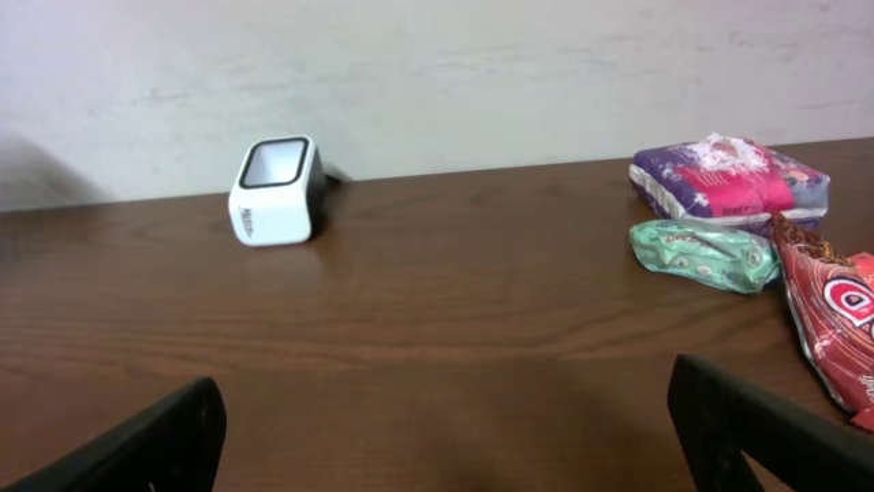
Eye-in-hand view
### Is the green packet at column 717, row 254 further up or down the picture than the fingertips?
In the picture, the green packet at column 717, row 254 appears further up.

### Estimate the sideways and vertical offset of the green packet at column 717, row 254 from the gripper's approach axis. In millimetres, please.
It's 224 millimetres right and 82 millimetres down.

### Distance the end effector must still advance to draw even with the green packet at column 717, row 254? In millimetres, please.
Close to 244 millimetres.

